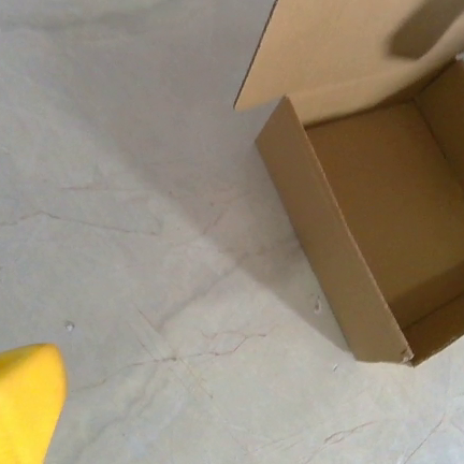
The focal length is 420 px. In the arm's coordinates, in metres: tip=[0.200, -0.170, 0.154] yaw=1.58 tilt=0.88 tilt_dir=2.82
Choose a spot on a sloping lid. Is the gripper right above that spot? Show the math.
Sloping lid: pixel (359, 13)
Where the gripper would land: (166, 368)
Offset right in the image ≈ 0.050 m
Offset up in the image ≈ 0.139 m
Image right, in the arm's axes = (cos(yaw), sin(yaw)) = (cos(1.58), sin(1.58)) = (-0.009, 1.000)
Image up, in the arm's axes = (-sin(yaw), cos(yaw)) = (-1.000, -0.009)
Move = offset right × image right + offset up × image up = 0.050 × (-0.009, 1.000) + 0.139 × (-1.000, -0.009) = (-0.139, 0.049) m
Goal = tip + move = (0.200, -0.170) + (-0.139, 0.049) = (0.061, -0.121) m
Distance to move = √((-0.139)² + 0.049²) = 0.147 m
Lined up (within 0.02 m)? 0.147 ≥ 0.02, so no
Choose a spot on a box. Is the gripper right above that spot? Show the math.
Box: pixel (425, 227)
Where the gripper would land: (166, 368)
Offset right in the image ≈ 0.174 m
Offset up in the image ≈ 0.092 m
Image right, in the arm's axes = (cos(yaw), sin(yaw)) = (cos(1.58), sin(1.58)) = (-0.009, 1.000)
Image up, in the arm's axes = (-sin(yaw), cos(yaw)) = (-1.000, -0.009)
Move = offset right × image right + offset up × image up = 0.174 × (-0.009, 1.000) + 0.092 × (-1.000, -0.009) = (-0.094, 0.173) m
Goal = tip + move = (0.200, -0.170) + (-0.094, 0.173) = (0.106, 0.003) m
Distance to move = √((-0.094)² + 0.173²) = 0.197 m
Lined up (within 0.02 m)? 0.197 ≥ 0.02, so no
